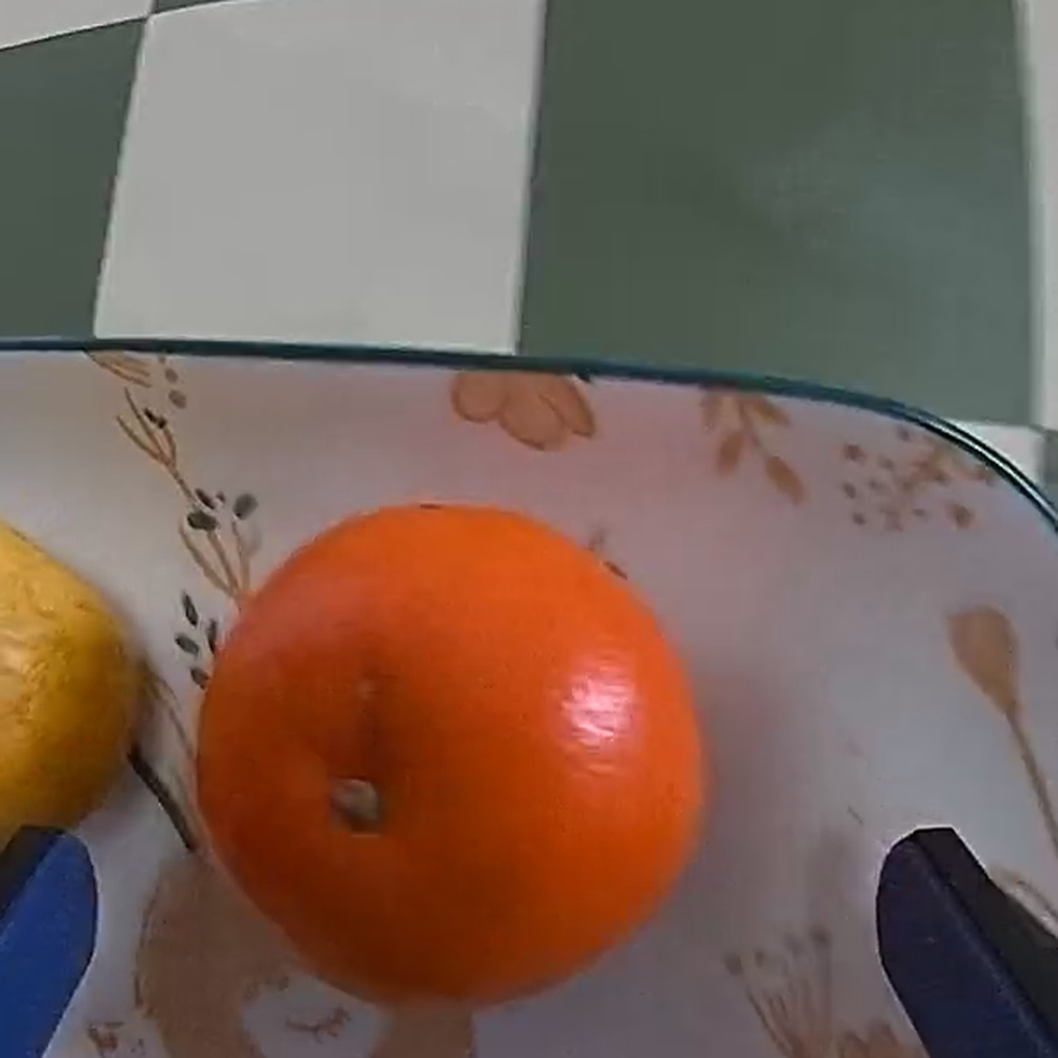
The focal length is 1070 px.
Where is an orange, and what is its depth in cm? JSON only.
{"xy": [447, 764], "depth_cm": 10.4}
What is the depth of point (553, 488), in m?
0.138
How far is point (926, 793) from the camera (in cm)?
13.2
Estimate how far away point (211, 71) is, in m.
0.178
